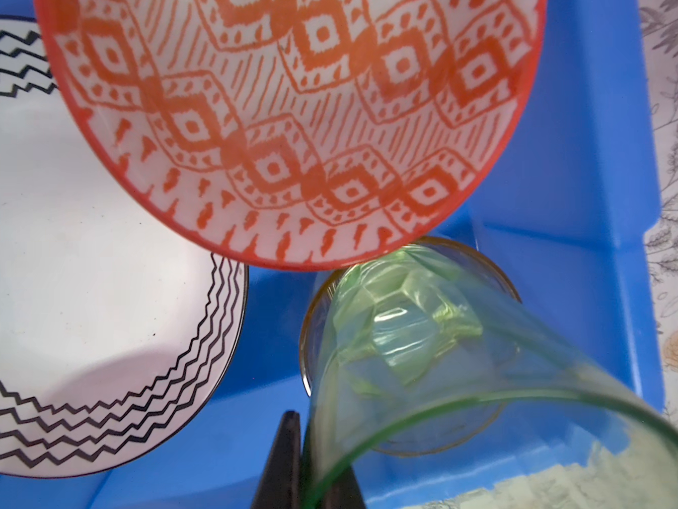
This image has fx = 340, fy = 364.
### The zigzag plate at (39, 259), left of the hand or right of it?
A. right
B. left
B. left

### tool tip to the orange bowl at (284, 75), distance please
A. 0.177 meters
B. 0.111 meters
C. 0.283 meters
B. 0.111 meters

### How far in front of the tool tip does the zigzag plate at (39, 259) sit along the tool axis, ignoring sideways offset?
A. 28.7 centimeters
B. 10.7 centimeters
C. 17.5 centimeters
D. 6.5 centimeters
B. 10.7 centimeters

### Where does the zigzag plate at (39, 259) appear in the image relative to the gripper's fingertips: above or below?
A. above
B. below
A. above

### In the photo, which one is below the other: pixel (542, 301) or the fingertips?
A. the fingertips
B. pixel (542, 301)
A. the fingertips

